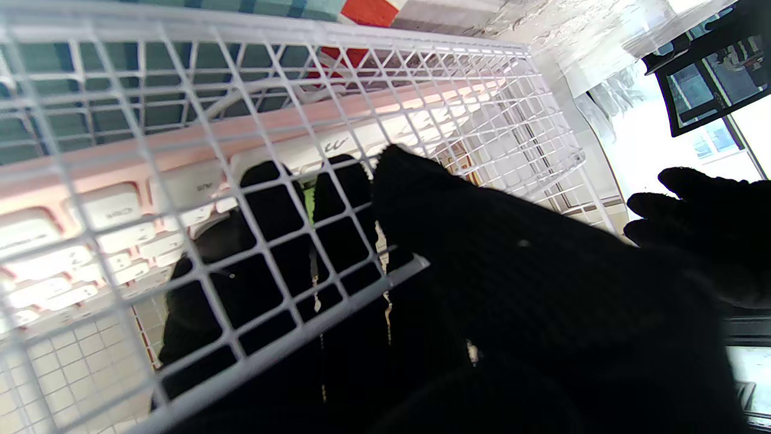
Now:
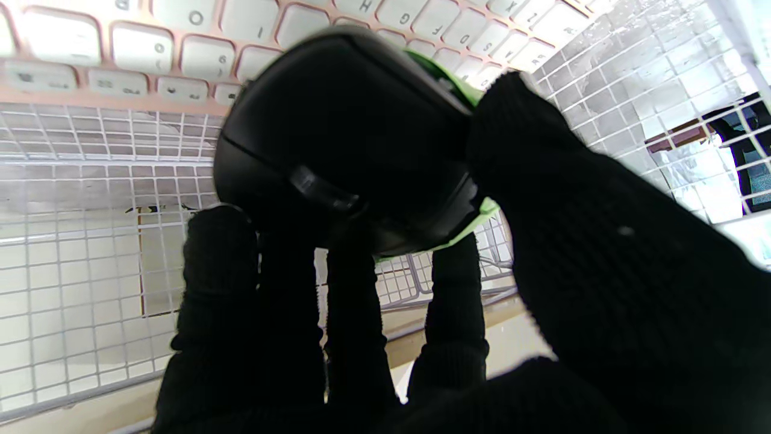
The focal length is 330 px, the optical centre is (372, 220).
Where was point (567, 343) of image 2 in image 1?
on the gripper
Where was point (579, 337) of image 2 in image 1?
on the gripper
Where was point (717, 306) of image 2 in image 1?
on the gripper
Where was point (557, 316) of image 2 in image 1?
on the gripper
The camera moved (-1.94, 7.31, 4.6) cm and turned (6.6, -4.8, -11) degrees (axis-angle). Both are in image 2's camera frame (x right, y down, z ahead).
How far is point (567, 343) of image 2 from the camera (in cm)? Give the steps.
In image 1: it moves with the camera, so can't triangulate
Depth ≈ 5.4 cm
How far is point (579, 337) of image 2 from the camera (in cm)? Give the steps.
In image 1: it moves with the camera, so can't triangulate
Depth ≈ 5.2 cm
